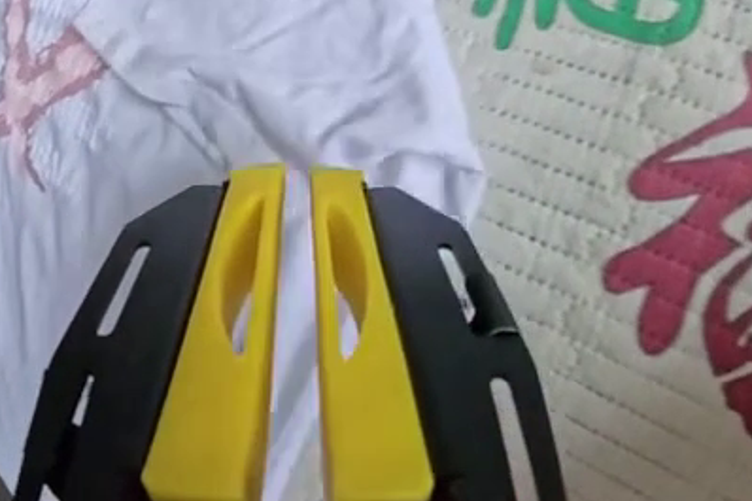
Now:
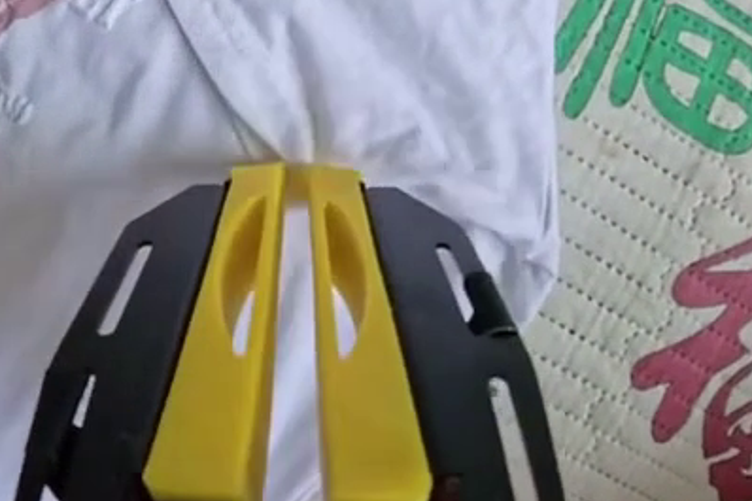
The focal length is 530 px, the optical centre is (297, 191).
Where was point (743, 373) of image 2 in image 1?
[740, 269]
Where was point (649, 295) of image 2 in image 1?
[603, 194]
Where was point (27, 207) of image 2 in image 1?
[118, 198]
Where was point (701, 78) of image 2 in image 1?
out of view
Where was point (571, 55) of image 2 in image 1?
out of view
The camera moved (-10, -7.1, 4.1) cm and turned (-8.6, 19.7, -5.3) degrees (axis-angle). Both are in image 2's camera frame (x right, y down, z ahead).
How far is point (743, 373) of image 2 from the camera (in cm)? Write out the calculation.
In image 1: (740, 269)
Lens distortion: too large to triangulate
Depth ≈ 19.4 cm
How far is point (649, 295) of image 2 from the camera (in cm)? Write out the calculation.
In image 1: (603, 194)
Lens distortion: too large to triangulate
Depth ≈ 20.7 cm
